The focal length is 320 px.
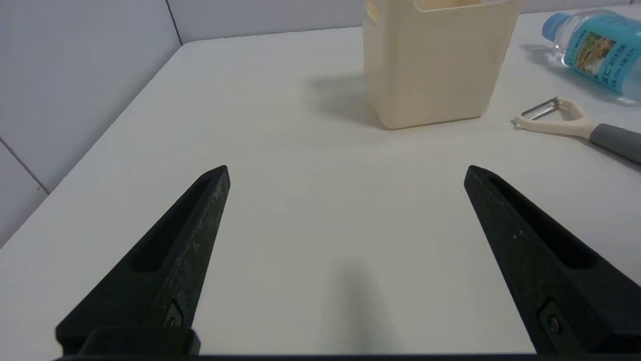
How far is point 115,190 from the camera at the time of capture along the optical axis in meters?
0.284

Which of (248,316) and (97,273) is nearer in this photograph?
(248,316)

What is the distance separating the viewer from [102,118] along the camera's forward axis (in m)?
0.375

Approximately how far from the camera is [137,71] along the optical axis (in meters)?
0.451

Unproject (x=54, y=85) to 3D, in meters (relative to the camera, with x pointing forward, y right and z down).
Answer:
(0.311, -0.258, -0.094)

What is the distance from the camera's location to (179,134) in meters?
0.349

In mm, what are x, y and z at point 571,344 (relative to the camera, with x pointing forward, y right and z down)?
(69, 55, 35)

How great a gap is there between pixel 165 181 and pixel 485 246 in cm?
26.5

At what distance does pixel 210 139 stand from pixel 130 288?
28.7cm

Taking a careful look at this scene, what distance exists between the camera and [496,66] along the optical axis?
0.947ft

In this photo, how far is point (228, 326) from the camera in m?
0.185

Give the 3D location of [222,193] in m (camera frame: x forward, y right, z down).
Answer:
(0.112, -0.034, 0.004)

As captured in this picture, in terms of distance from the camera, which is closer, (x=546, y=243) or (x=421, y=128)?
(x=546, y=243)

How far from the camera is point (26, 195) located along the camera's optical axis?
0.891 feet

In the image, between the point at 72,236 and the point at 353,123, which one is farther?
the point at 353,123

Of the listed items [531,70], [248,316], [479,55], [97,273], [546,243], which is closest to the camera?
[546,243]

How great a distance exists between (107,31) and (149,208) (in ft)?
0.897

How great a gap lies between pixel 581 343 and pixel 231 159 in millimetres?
283

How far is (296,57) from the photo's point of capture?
493 mm

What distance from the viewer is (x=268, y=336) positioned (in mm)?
179

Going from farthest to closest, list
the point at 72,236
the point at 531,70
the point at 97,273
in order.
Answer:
the point at 531,70 > the point at 72,236 > the point at 97,273

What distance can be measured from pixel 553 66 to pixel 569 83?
4.9 centimetres

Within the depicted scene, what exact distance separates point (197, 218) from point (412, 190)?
0.200 meters
